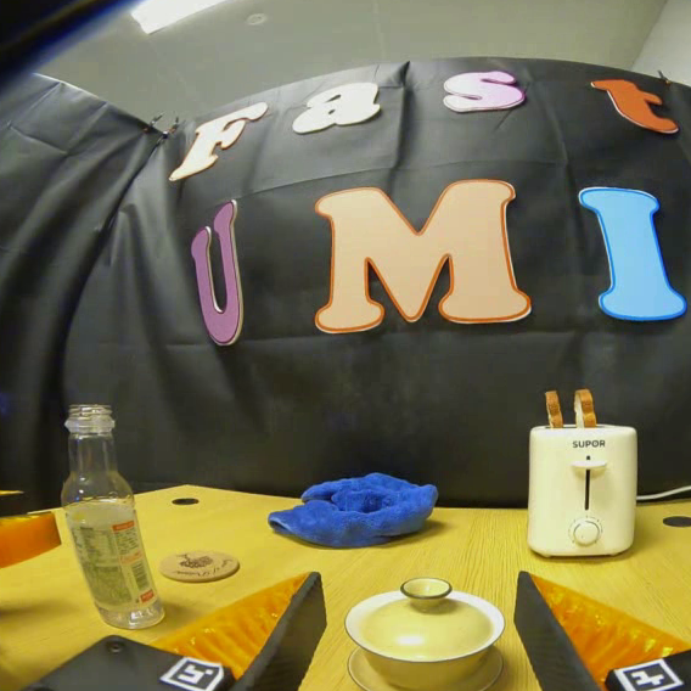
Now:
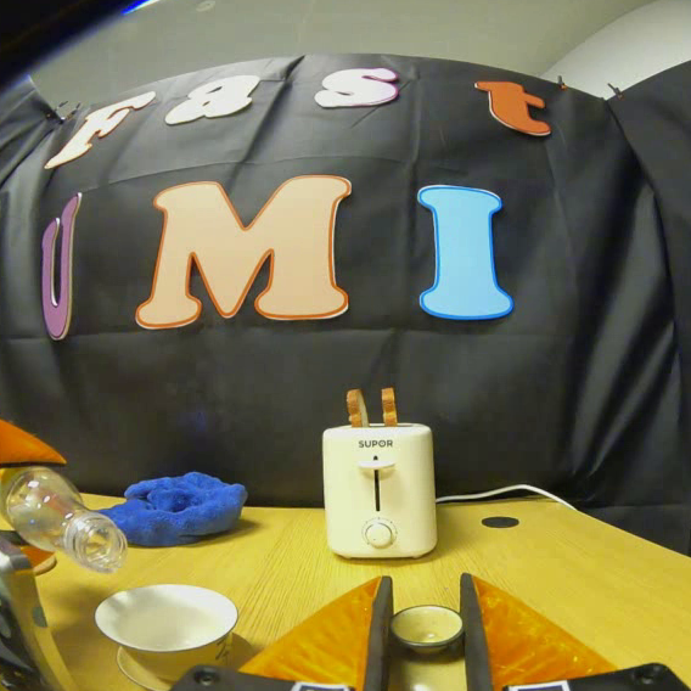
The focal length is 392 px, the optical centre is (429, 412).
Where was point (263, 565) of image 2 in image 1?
[464, 564]
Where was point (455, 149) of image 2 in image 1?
[600, 149]
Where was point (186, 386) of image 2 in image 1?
[370, 388]
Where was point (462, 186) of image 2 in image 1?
[618, 187]
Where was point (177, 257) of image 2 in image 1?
[351, 263]
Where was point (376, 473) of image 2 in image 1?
[588, 473]
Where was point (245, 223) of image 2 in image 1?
[416, 228]
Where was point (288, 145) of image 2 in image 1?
[436, 150]
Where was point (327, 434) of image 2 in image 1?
[535, 435]
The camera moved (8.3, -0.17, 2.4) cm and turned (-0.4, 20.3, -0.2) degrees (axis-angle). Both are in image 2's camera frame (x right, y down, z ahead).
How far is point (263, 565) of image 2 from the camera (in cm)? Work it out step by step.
Same point in image 1: (464, 564)
Lens distortion: too large to triangulate
Depth by eye ~ 40.2 cm
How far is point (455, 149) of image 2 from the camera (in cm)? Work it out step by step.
Same point in image 1: (600, 149)
Lens distortion: too large to triangulate
Depth by eye ~ 67.3 cm
